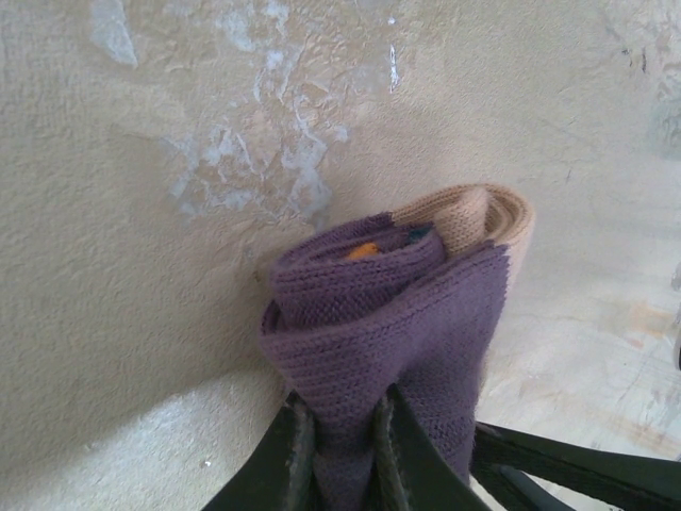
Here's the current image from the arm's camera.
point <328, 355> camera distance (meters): 0.072
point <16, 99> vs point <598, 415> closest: point <16, 99>
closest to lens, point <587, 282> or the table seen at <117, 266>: table seen at <117, 266>
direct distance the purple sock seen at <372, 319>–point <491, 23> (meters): 0.117
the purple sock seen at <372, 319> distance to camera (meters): 0.076
